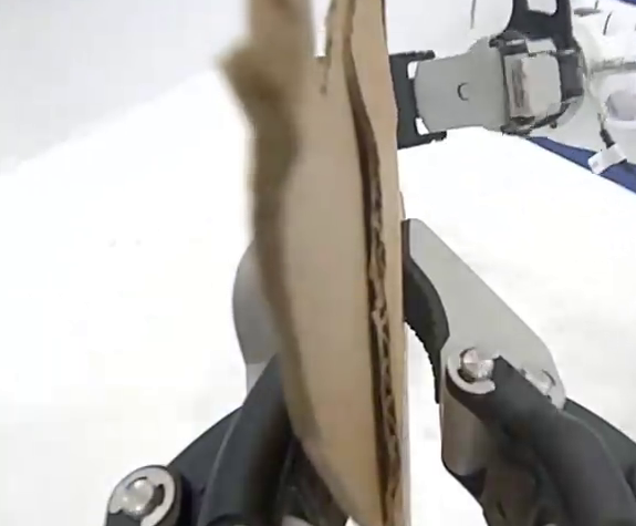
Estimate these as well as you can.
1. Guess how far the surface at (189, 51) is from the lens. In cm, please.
It's roughly 206.0 cm from the lens.
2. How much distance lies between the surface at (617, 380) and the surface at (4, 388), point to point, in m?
roughly 0.469 m
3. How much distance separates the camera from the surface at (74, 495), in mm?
353 mm, roughly.
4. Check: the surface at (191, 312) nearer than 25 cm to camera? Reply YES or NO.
NO.
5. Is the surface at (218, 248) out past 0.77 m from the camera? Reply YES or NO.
NO.
